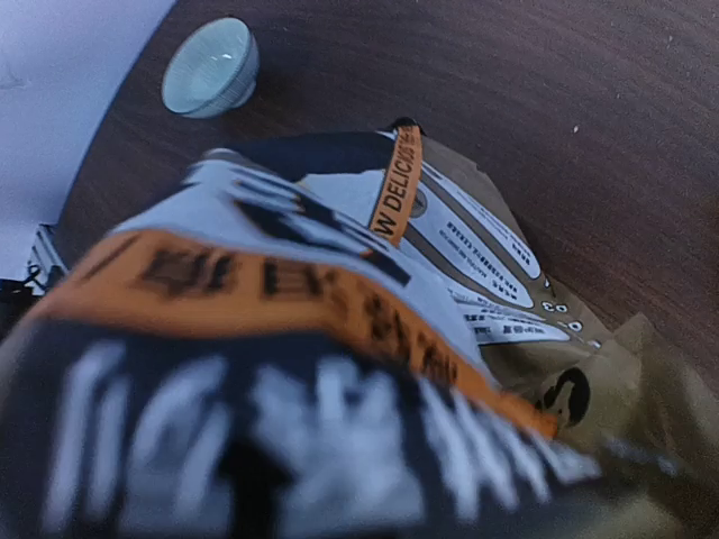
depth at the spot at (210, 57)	336 mm
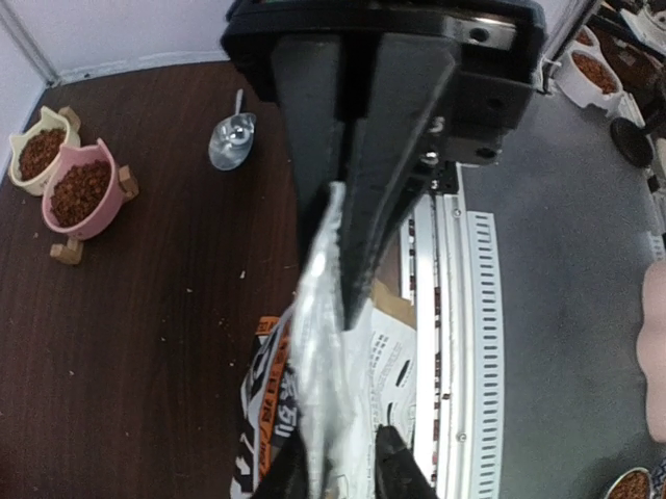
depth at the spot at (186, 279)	391 mm
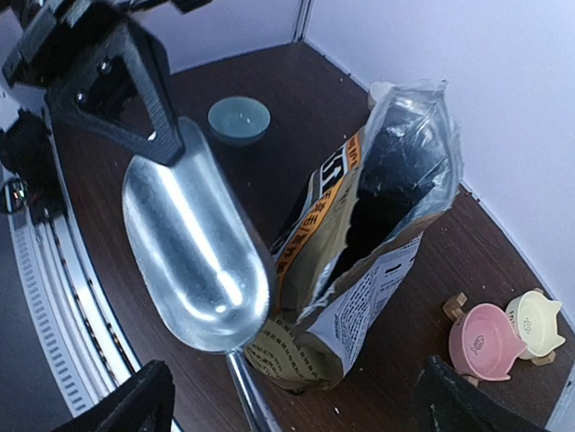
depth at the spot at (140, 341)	374 mm
